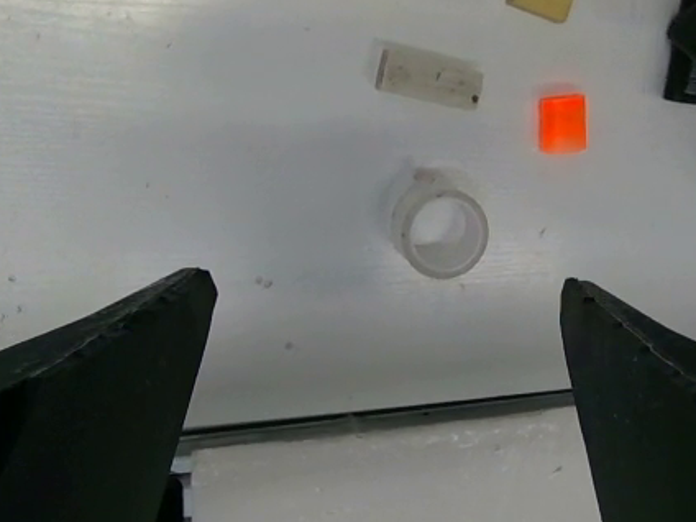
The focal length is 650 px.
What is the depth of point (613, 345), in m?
0.110
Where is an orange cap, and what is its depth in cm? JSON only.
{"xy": [563, 112], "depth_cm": 35.9}
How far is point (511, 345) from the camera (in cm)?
40.2
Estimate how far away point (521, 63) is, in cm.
35.2
